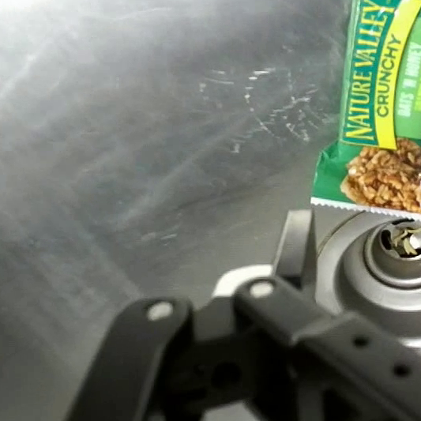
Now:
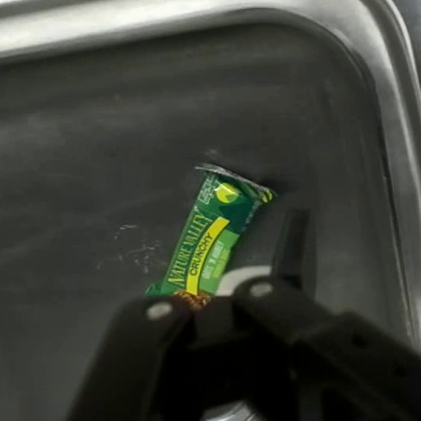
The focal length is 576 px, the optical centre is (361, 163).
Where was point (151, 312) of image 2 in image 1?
on the gripper
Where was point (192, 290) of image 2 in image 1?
[387, 142]
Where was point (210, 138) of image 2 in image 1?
out of view
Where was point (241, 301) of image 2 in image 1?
on the gripper
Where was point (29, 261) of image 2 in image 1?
[139, 165]
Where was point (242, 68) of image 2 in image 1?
out of view
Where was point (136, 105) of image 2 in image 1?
out of view
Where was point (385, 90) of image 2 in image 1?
out of view
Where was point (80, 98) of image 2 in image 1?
out of view
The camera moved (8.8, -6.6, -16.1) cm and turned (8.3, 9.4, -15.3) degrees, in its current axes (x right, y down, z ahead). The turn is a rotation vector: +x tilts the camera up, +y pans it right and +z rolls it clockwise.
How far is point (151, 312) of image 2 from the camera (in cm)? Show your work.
In image 1: it moves with the camera, so can't triangulate
Depth by eye: about 10.6 cm
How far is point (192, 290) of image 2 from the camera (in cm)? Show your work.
In image 1: (387, 142)
Lens distortion: small
Without the rotation = (387, 142) rotated by (-8.3, -9.4, 15.3) degrees = (286, 220)
Parallax in x = 286 - 192 = 94 px
Pixels from centre = 286 - 361 = -75 px
Depth = (focal length * move right - pixels from centre * move ahead) / parallax = (576 * 8.8 - (-75) * (-16.1)) / 94 = (5068.8 - 1207.5) / 94 = 3861.3 / 94 = 41.1 cm
